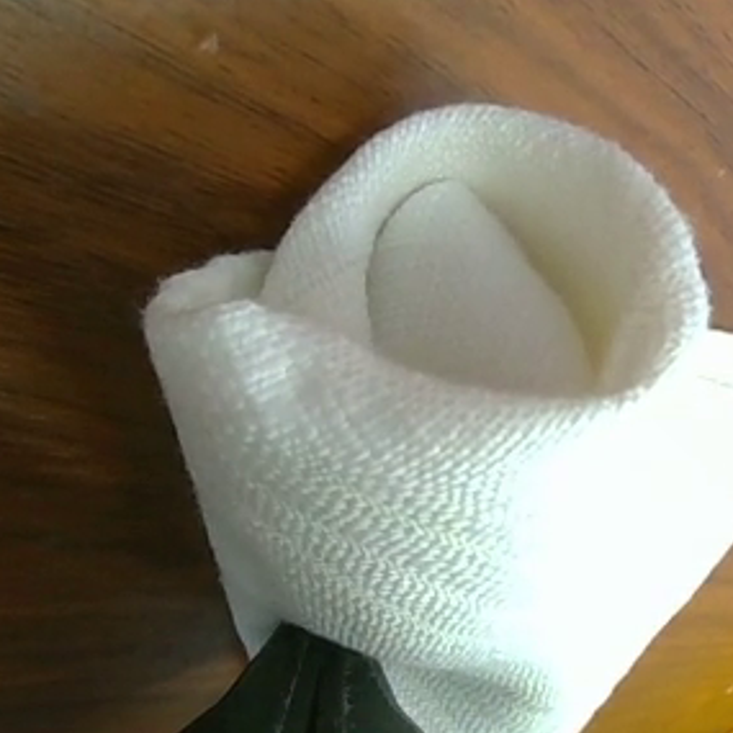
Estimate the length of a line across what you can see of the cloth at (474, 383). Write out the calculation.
Physical span: about 7.5 cm
Endpoints: (251, 649), (650, 175)
Span in the image = sqrt((650 - 251)^2 + (649 - 175)^2) = 620 px
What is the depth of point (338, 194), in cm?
10.1
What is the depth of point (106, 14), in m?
0.08
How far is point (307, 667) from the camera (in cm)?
11.8
